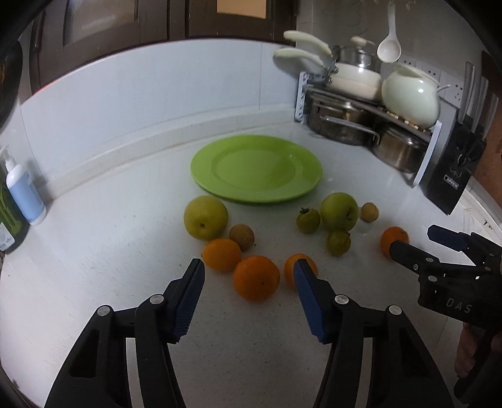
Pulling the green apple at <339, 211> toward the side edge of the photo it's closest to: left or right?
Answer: Right
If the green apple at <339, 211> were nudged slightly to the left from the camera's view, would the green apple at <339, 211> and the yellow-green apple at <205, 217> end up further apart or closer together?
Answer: Closer together
